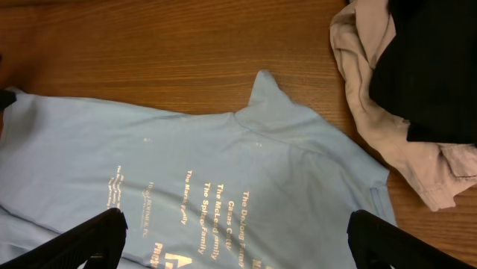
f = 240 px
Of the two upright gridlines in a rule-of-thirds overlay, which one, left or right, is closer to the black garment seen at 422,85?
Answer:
right
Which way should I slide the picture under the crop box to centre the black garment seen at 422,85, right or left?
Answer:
left
